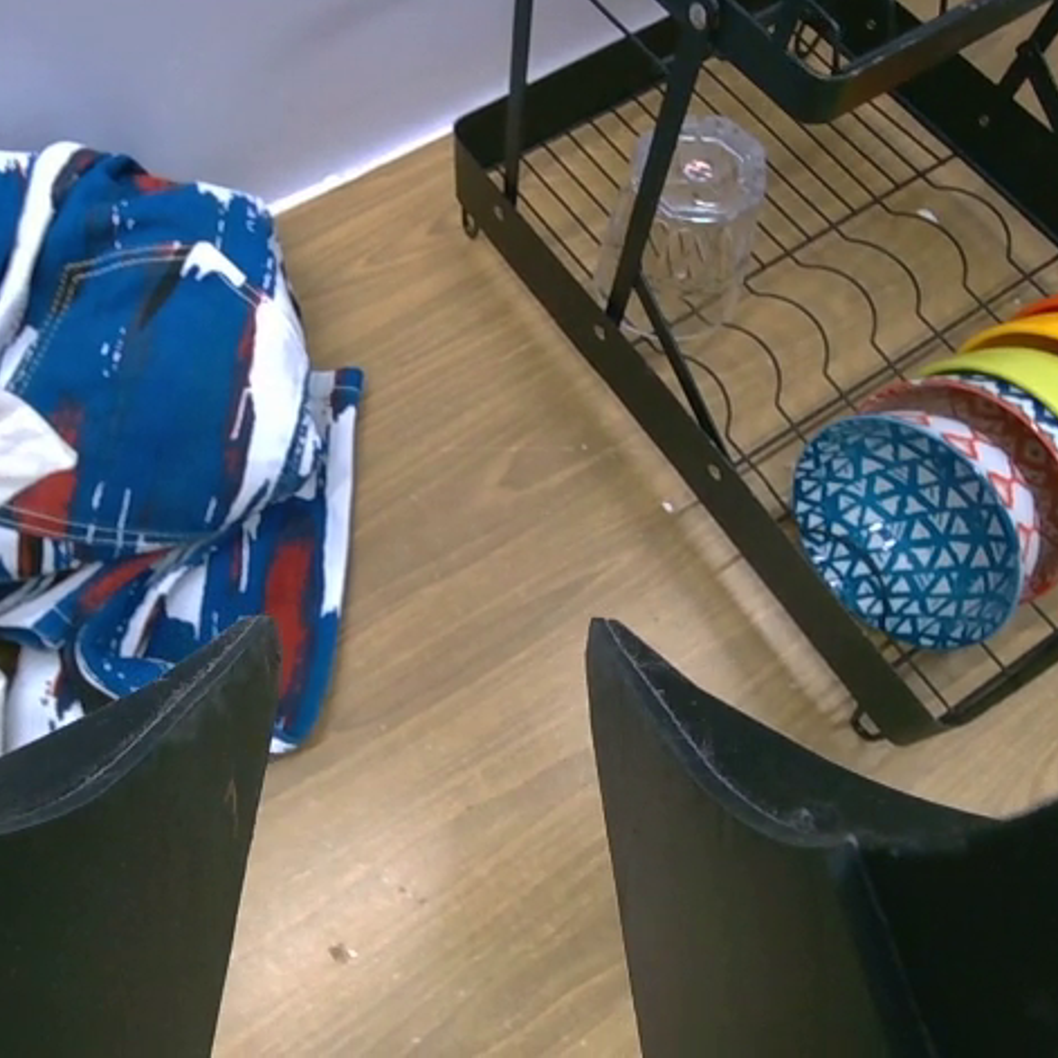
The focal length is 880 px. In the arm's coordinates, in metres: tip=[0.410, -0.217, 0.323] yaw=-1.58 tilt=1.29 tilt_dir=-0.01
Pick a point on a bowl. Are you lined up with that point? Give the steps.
Bowl: pixel (908, 535)
Where the gripper would land if lowered straight down: (461, 821)
Gap right in the image ≈ 0.214 m
Gap up in the image ≈ 0.123 m
Image right, in the arm's axes = (cos(yaw), sin(yaw)) = (cos(-1.58), sin(-1.58)) = (-0.009, -1.000)
Image up, in the arm's axes = (-sin(yaw), cos(yaw)) = (1.000, -0.009)
Move = gap right * image right + gap up * image up = 0.214 * (-0.009, -1.000) + 0.123 * (1.000, -0.009) = (0.121, -0.215) m
New position = tip + move = (0.410, -0.217) + (0.121, -0.215) = (0.531, -0.432) m
Length of the move = sqrt(0.121^2 + (-0.215)^2) = 0.247 m
Lined up (within 0.02 m)? 0.247 >= 0.02, so no
